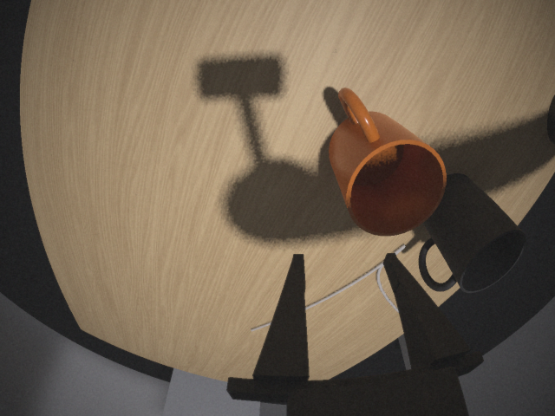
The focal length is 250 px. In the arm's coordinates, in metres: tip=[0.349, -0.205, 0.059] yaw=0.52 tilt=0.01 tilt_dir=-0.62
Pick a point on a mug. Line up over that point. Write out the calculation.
Mug: pixel (388, 176)
Where the gripper would land: (318, 157)
Error right in the image ≈ 0.078 m
Error up in the image ≈ -0.016 m
Image right, in the arm's axes = (cos(yaw), sin(yaw)) = (cos(0.52), sin(0.52)) = (0.868, 0.497)
Image up, in the arm's axes = (-sin(yaw), cos(yaw)) = (-0.497, 0.868)
Move = error right × image right + error up × image up = 0.078 × (0.868, 0.497) + (-0.016) × (-0.497, 0.868) = (0.076, 0.025) m
Target = tip + move = (0.349, -0.205) + (0.076, 0.025) = (0.425, -0.180) m
Distance to move = √(0.076² + 0.025²) = 0.080 m
Already lined up (within 0.02 m)? 0.080 ≥ 0.02, so no
